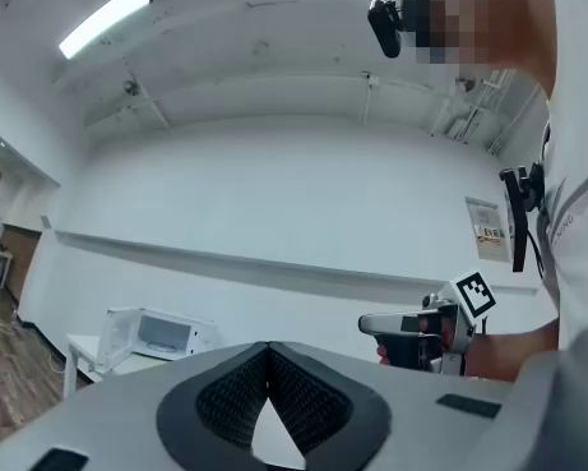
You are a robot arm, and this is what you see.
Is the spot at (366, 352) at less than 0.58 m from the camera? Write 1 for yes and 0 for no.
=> 0
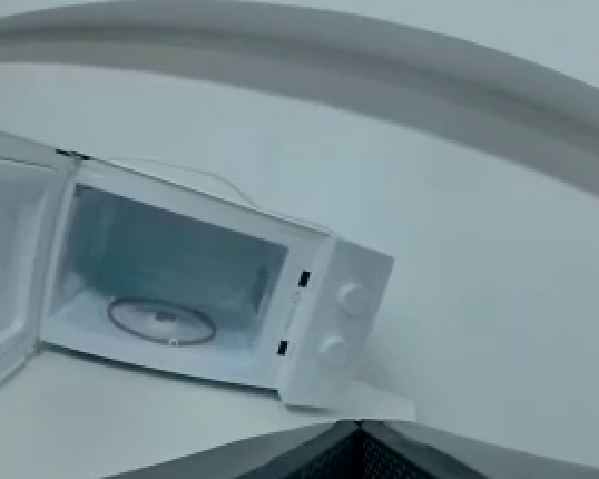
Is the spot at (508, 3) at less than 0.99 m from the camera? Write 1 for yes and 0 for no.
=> 1
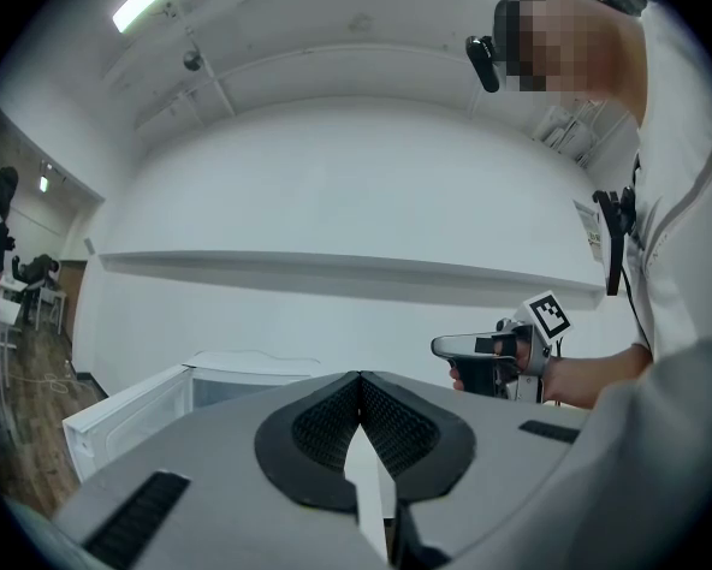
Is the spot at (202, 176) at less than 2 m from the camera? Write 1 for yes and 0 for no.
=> 1
